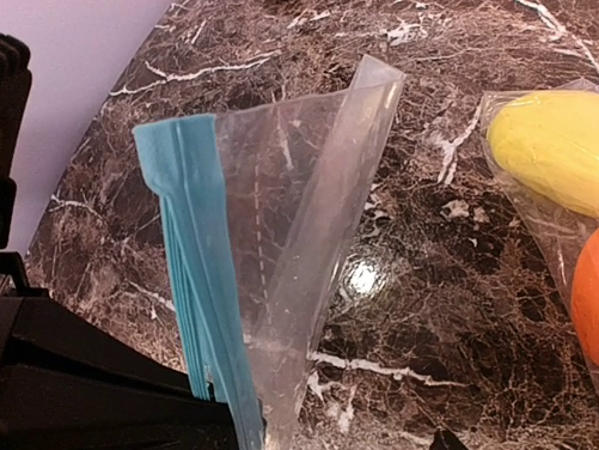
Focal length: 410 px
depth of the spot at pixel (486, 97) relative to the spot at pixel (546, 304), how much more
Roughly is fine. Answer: 6 cm
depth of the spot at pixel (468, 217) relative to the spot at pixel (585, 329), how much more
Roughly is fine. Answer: 9 cm
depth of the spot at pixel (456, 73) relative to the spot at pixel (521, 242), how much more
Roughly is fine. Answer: 6 cm
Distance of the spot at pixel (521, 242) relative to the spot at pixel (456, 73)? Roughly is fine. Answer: 13 cm
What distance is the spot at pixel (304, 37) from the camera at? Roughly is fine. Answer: 34 cm
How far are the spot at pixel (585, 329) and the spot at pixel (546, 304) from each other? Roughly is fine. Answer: 5 cm
